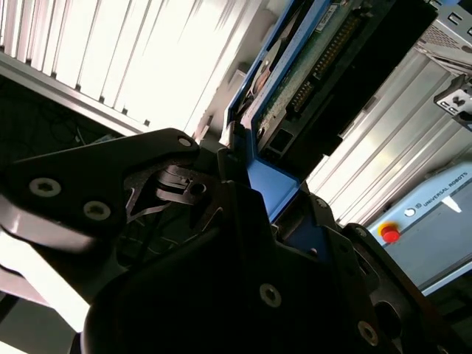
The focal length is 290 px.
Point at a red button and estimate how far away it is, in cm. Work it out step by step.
Location: (391, 235)
Edges: (385, 226), (395, 241)
Apparent size = sqrt((395 - 385)^2 + (241 - 226)^2) = 18 px
Real size: about 3.0 cm
Depth = focal length * real size / apparent size = 290 * 3.0 / 18 = 48.3 cm
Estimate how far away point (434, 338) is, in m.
0.09
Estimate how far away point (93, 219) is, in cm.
6.7
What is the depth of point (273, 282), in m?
0.07
